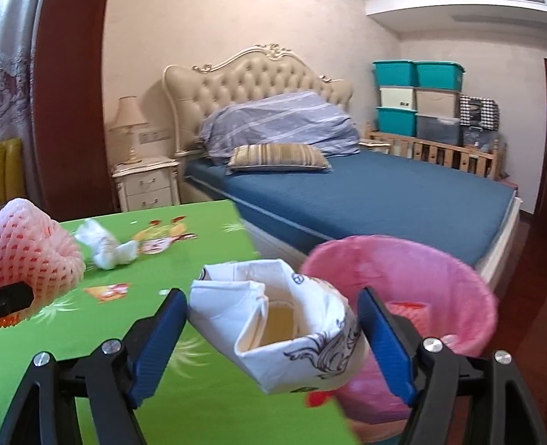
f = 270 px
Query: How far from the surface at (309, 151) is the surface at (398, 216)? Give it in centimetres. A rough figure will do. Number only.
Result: 75
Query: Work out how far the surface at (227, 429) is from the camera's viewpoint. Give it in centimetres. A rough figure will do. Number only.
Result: 15
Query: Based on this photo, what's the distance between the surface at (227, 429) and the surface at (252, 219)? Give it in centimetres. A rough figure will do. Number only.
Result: 109
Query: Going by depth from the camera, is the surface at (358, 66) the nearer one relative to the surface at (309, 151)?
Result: no
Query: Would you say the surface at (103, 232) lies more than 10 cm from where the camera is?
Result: yes
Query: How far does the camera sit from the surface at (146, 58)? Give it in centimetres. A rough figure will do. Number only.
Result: 166
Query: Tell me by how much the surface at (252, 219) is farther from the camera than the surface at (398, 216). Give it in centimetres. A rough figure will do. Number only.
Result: 38
